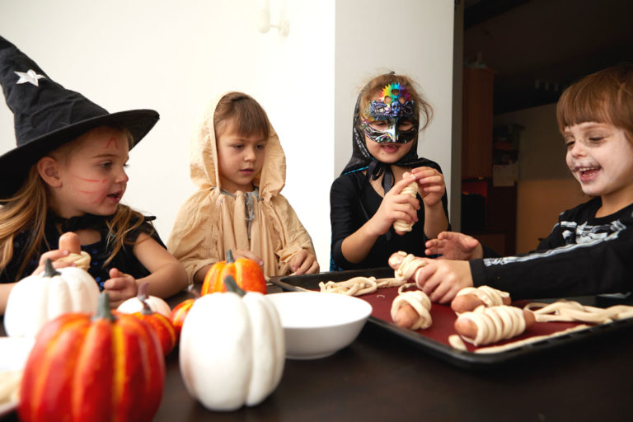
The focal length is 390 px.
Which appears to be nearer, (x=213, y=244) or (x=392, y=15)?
(x=213, y=244)

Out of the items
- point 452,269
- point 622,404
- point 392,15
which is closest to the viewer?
point 622,404

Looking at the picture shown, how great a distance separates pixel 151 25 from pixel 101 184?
232 cm

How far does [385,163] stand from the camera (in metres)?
1.74

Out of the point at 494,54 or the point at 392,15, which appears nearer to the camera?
the point at 392,15

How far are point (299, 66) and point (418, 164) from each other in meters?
1.40

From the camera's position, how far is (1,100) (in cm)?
259

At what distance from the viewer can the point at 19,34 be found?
2.59 meters

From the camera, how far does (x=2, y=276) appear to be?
111 cm

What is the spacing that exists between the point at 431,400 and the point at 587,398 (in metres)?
0.18

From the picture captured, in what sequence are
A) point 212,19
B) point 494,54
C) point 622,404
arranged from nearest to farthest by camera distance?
point 622,404
point 212,19
point 494,54

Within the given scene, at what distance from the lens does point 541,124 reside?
21.5 ft

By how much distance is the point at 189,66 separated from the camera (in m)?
3.09

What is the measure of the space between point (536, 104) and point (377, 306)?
8206 millimetres

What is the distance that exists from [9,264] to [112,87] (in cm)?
211

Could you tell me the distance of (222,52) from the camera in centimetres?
320

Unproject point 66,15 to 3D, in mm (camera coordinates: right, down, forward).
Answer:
(-1715, -1342, 2707)

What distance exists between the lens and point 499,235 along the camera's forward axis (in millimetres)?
4504

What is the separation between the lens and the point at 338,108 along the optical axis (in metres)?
2.38

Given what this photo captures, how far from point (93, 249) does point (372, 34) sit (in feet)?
6.52

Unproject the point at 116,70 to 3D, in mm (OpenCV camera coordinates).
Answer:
(-1447, -1017, 2857)

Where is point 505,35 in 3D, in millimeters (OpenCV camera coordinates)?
(2108, -1952, 4398)

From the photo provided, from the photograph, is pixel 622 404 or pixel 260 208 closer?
pixel 622 404
